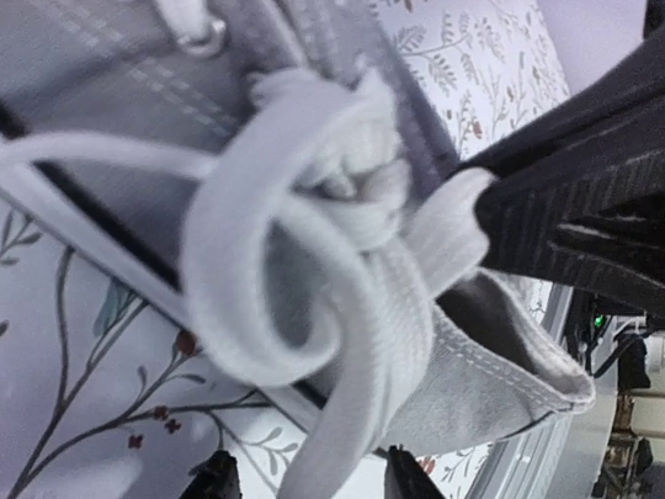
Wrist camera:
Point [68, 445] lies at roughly 7.4 cm from the camera.
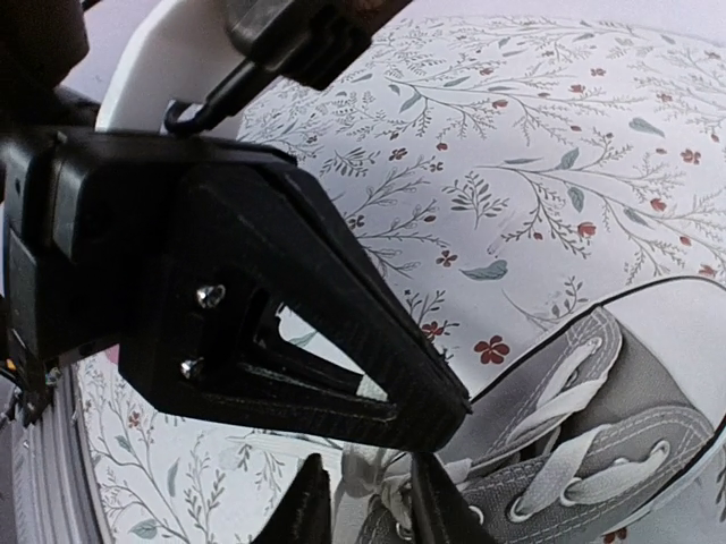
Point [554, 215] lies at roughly 21.6 cm from the camera.
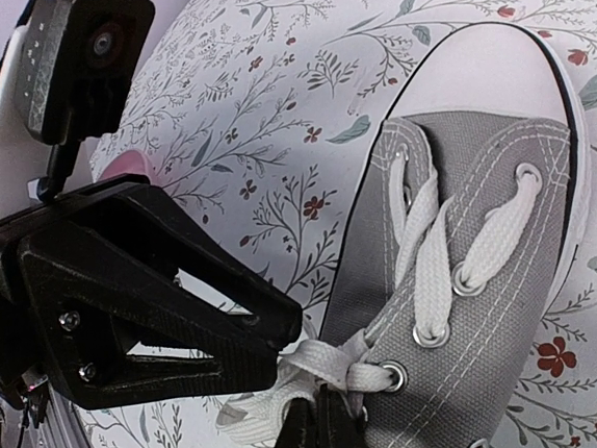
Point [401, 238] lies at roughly 11.0 cm from the camera.
